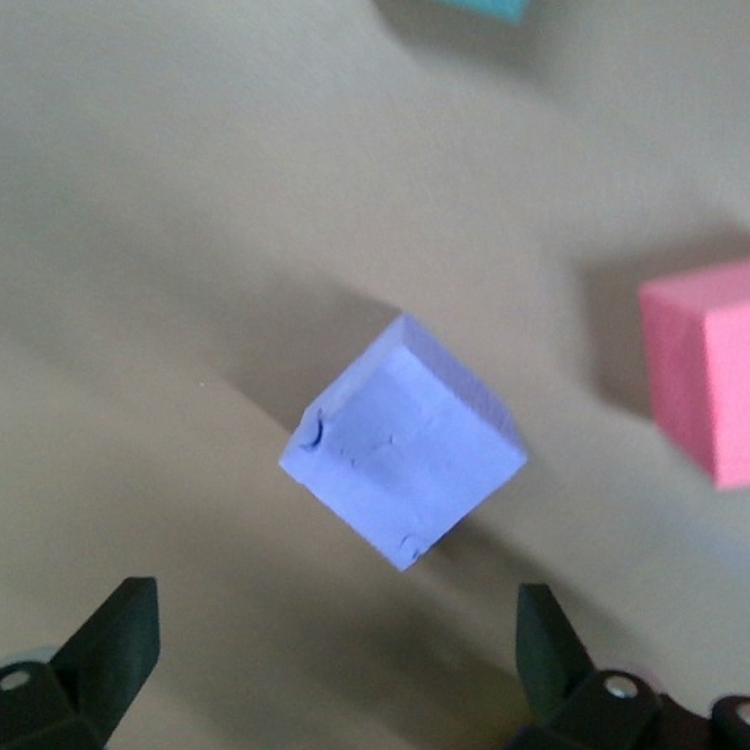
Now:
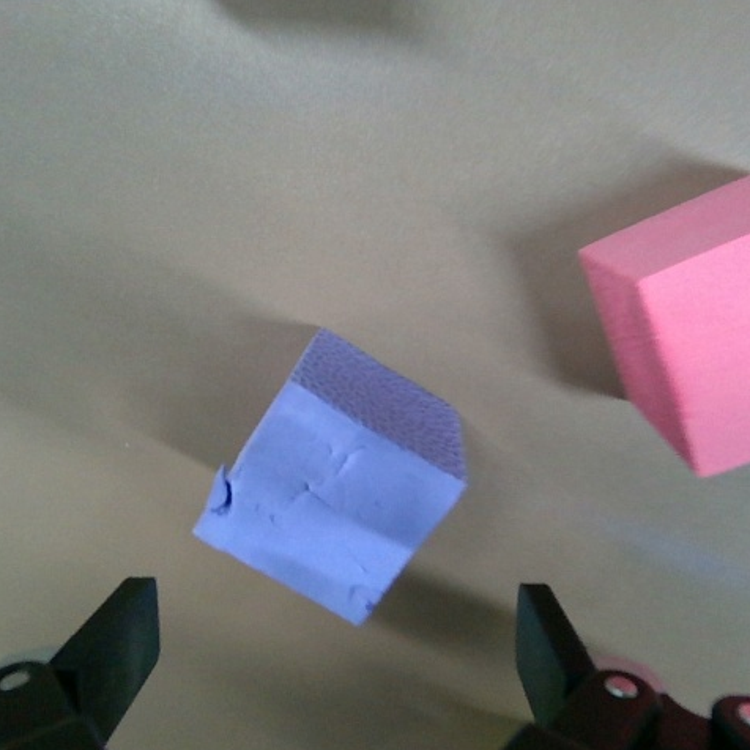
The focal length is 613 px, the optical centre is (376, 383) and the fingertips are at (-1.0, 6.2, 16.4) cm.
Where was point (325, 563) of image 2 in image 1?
[388, 509]
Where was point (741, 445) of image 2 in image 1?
out of view
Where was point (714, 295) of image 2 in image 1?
out of view
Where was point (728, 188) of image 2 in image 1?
out of view
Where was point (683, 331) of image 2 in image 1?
[729, 364]
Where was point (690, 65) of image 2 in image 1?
out of view
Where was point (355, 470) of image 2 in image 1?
[437, 431]
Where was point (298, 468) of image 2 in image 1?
[387, 422]
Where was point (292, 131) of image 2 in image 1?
[419, 139]
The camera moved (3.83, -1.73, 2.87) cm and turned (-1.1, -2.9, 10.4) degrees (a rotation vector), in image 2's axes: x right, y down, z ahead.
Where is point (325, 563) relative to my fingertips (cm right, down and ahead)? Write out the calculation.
In image 1: (388, 509)
Lens distortion: small
Corrected for the turn = (388, 509) rotated by (1.1, 2.9, -10.4) degrees = (440, 490)
Parallax in x = 440 - 325 = 115 px
Pixels from centre = 440 - 376 = 64 px
Depth = (focal length * move right - pixels from centre * move ahead) / parallax = (613 * 3.83 - 64 * 2.87) / 115 = (2347.79 - 183.68) / 115 = 2164.11 / 115 = 18.8 cm
Right of the camera = (x - centre x) * depth / focal length = (325 - 376) * 18.8 / 613 = -1.6 cm
Down from the camera = (y - centre y) * depth / focal length = (563 - 383) * 18.8 / 613 = 5.5 cm
Offset = (right, down, depth) - fingertips = (-1.6, 5.5, 18.8) - (-1.0, 6.2, 16.4) = (-0.6, -0.7, 2.4) cm
Would closing now pinch that exact spot? no
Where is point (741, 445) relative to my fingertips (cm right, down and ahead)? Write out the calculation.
In image 1: out of view, so can't triangulate
Depth ≈ 16.4 cm
Right of the camera = (x - centre x) * depth / focal length = (741 - 376) * 16.4 / 613 = 9.8 cm
Down from the camera = (y - centre y) * depth / focal length = (445 - 383) * 16.4 / 613 = 1.7 cm
Offset = (right, down, depth) - fingertips = (9.8, 1.7, 16.4) - (-1.0, 6.2, 16.4) = (10.8, -4.5, 0.0) cm
Would closing now pinch that exact spot? no
